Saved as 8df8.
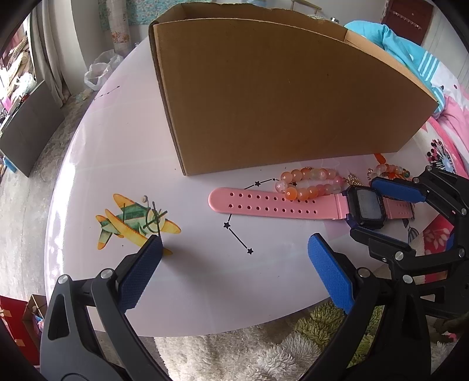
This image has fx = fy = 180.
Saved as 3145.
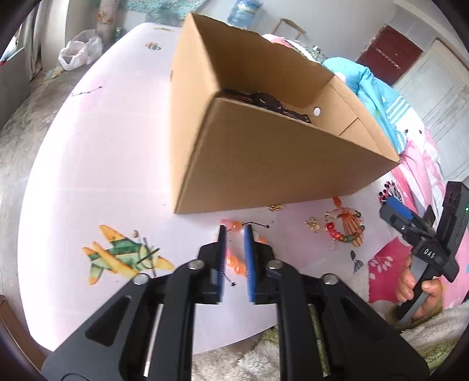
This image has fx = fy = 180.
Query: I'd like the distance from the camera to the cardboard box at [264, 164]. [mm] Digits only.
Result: 107
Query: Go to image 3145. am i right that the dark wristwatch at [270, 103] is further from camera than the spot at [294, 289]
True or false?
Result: True.
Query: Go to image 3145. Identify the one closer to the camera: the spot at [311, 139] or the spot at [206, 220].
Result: spot at [311, 139]
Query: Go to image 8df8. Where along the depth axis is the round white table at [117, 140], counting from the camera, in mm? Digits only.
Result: 151
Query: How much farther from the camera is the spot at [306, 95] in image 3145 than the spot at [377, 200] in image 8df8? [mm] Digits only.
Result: 205
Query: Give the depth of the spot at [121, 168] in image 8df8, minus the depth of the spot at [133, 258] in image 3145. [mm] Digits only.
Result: 27
